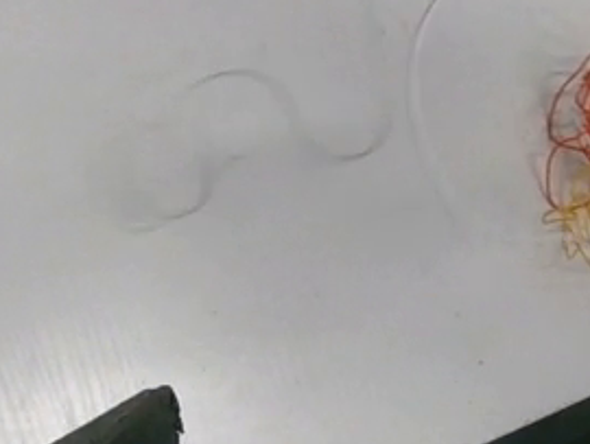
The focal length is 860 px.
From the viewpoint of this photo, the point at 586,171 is 526 millimeters away.
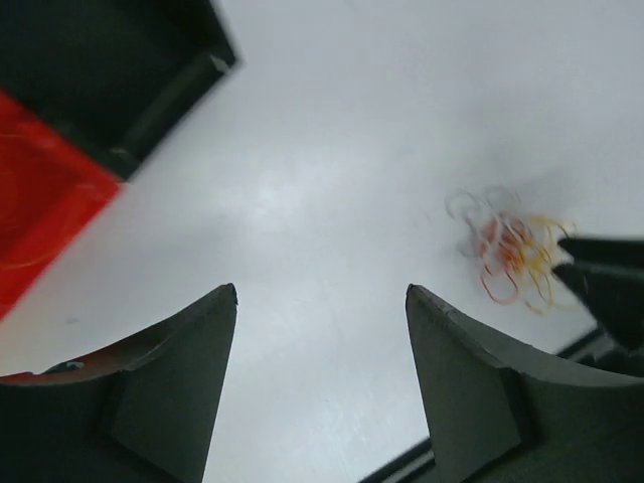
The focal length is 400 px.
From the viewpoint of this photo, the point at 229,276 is 328 millimeters away.
